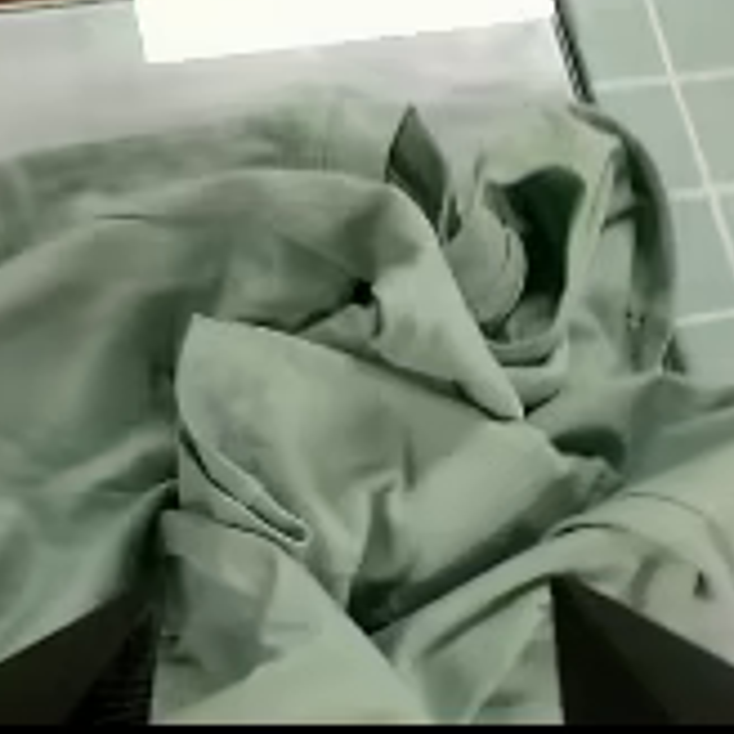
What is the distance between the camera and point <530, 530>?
Roughly 35.6 centimeters from the viewpoint.
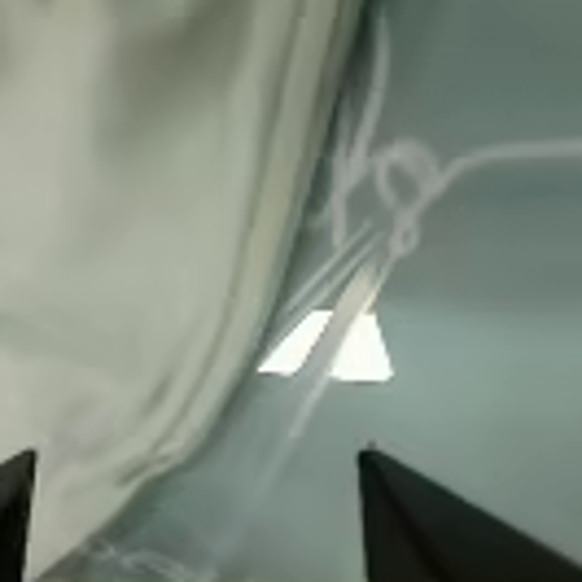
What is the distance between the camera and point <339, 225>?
Roughly 19.0 centimeters from the viewpoint.
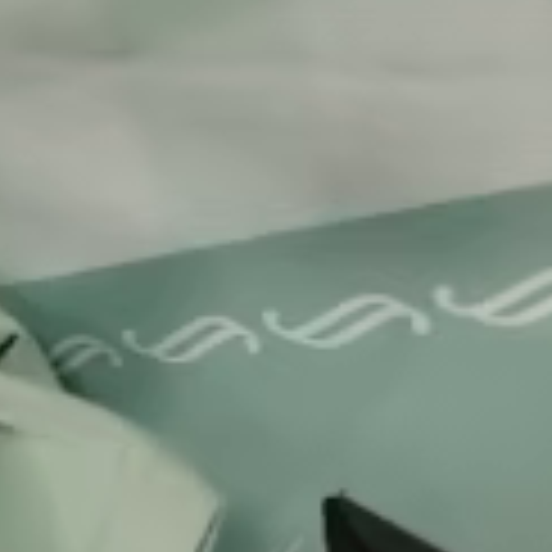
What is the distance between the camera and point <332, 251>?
Roughly 20.4 centimeters from the viewpoint.
